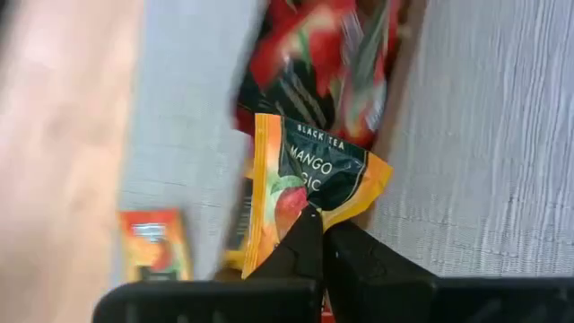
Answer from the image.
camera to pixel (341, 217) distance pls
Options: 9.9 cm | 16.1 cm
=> 9.9 cm
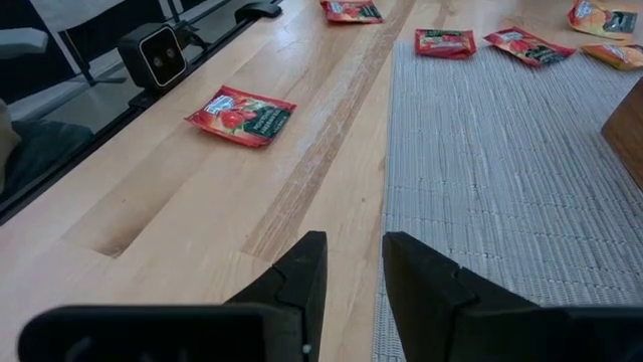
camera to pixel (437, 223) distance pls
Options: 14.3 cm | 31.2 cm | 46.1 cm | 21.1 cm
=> 21.1 cm
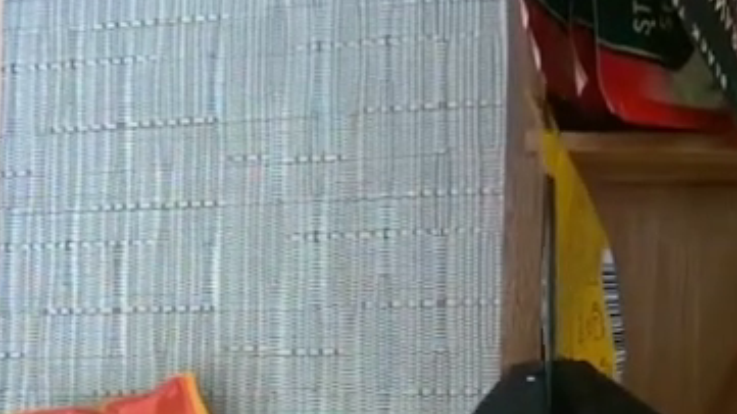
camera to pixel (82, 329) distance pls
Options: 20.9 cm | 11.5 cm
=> 20.9 cm
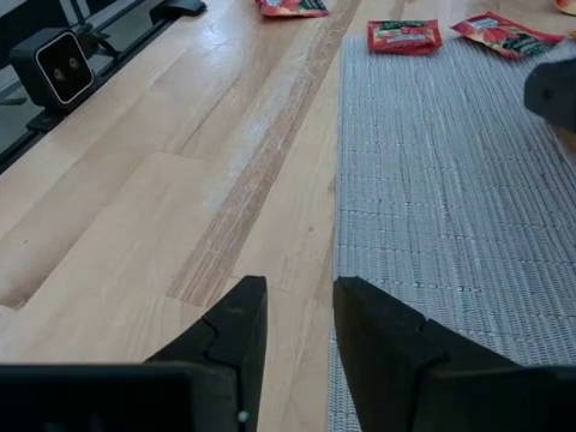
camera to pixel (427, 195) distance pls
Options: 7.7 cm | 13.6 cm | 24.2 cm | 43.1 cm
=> 24.2 cm
